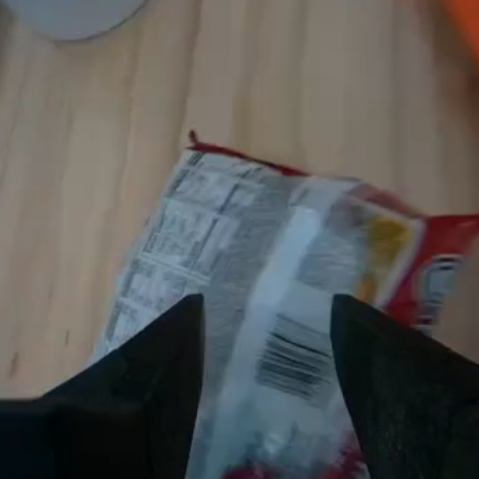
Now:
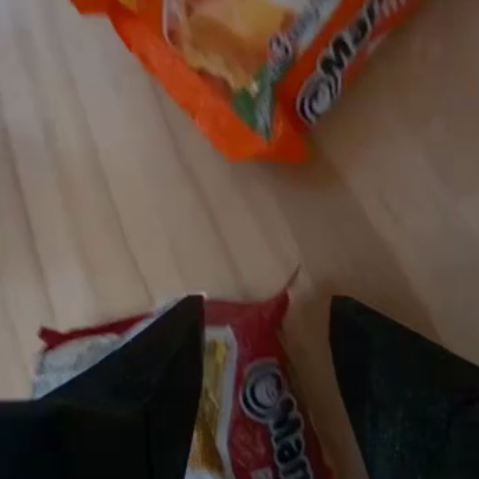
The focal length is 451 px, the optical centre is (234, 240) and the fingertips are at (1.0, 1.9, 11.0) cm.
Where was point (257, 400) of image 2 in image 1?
[430, 284]
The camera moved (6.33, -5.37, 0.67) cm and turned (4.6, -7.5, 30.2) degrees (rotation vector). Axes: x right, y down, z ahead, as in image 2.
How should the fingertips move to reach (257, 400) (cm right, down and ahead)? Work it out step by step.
Same point in image 1: (430, 284)
Lens distortion: small
Corrected for the turn = (430, 284) rotated by (-4.6, 7.5, -30.2) degrees = (507, 195)
Parallax in x = 507 - 257 = 250 px
Pixels from centre = 507 - 234 = 273 px
Depth = (focal length × move right - pixels from centre × move ahead) / parallax = (451 × 6.33 - 273 × 0.67) / 250 = (2854.83 - 182.91) / 250 = 2671.92 / 250 = 10.7 cm
Right of the camera = (x - centre x) × depth / focal length = (257 - 234) × 10.7 / 451 = 0.5 cm
Down from the camera = (y - centre y) × depth / focal length = (400 - 240) × 10.7 / 451 = 3.8 cm
From the fingertips = (right, down, depth) - fingertips = (0.5, 3.8, 10.7) - (1.0, 1.9, 11.0) = (-0.5, 1.9, -0.3) cm
Would the fingertips close on that exact spot? maybe
